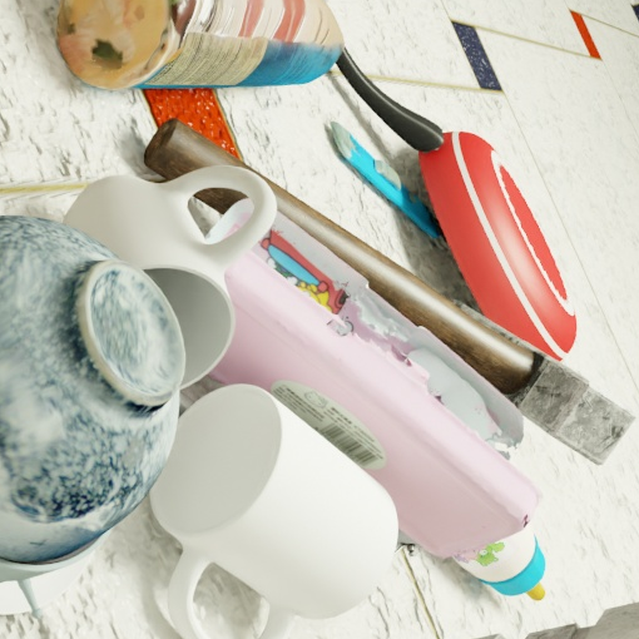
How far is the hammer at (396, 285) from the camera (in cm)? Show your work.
Edges: (154, 133), (617, 440)
True span across the view: about 33.3 cm
Span in the image = sqrt((617 - 154)^2 + (440 - 133)^2) = 556 px
Focal length: about 1150 px
Depth = focal length * true span / span in the image = 1150 * 33.3 / 556 = 68.9 cm
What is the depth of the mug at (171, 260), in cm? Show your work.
Edges: (89, 184), (218, 364)
True span across the view: about 9.6 cm
Span in the image = sqrt((218 - 89)^2 + (364 - 184)^2) = 221 px
Depth = focal length * true span / span in the image = 1150 * 9.6 / 221 = 50.0 cm
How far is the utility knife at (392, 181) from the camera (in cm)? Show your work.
Edges: (327, 127), (443, 236)
True span across the view: about 12.2 cm
Span in the image = sqrt((443 - 327)^2 + (236 - 127)^2) = 159 px
Depth = focal length * true span / span in the image = 1150 * 12.2 / 159 = 88.2 cm
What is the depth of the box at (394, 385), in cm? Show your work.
Edges: (226, 276), (528, 526)
True span across the view: about 19.8 cm
Span in the image = sqrt((528 - 226)^2 + (526 - 276)^2) = 392 px
Depth = focal length * true span / span in the image = 1150 * 19.8 / 392 = 58.1 cm
